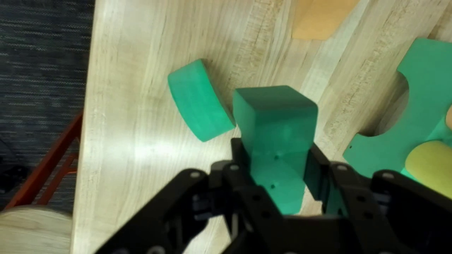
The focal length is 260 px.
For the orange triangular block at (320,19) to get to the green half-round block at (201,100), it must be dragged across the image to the left.
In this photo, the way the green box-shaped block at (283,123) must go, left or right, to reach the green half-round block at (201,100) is left.
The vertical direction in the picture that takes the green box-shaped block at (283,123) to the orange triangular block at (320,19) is up.
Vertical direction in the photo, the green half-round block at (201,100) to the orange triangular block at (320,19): up.
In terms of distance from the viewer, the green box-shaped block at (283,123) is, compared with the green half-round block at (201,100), closer.
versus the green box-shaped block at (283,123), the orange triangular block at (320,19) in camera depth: farther
